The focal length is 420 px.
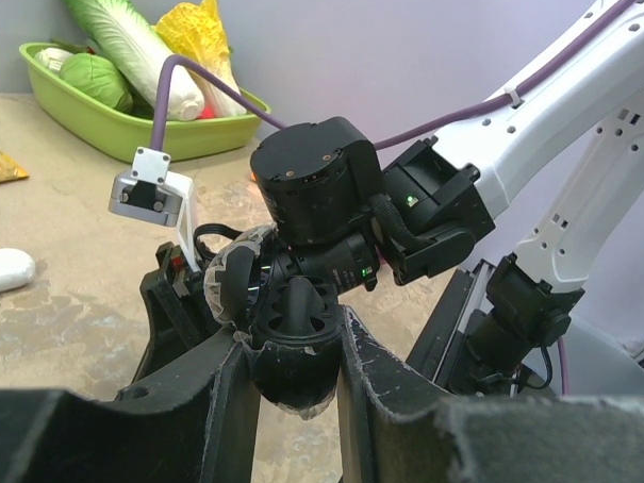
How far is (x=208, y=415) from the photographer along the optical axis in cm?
6.7

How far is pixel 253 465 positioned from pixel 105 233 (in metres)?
0.298

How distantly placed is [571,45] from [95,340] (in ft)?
1.382

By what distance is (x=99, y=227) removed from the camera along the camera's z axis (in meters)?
0.463

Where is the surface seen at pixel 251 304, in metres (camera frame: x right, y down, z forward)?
(-0.018, 0.017, 0.109)

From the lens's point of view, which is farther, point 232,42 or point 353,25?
point 232,42

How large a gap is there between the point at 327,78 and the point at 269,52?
0.139m

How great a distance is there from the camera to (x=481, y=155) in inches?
10.67

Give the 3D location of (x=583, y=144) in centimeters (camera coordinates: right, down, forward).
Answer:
(40.7, -15.2, 63.9)

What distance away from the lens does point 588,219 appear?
0.385 m

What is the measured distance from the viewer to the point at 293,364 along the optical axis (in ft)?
0.334

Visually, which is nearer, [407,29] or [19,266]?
[19,266]

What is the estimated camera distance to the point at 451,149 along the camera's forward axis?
11.21 inches

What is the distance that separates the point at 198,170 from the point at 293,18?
0.370 m

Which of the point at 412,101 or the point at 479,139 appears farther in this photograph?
the point at 412,101

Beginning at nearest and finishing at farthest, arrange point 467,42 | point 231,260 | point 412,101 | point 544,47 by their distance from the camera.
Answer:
point 231,260
point 544,47
point 467,42
point 412,101

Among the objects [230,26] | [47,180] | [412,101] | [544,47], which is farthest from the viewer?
[230,26]

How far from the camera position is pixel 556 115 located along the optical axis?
10.58 inches

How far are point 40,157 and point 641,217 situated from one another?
0.863m

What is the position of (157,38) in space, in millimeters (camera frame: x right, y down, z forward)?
(-235, -289, 588)

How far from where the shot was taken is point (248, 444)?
104mm

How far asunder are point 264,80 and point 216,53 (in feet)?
0.700

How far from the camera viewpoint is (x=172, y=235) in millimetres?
501
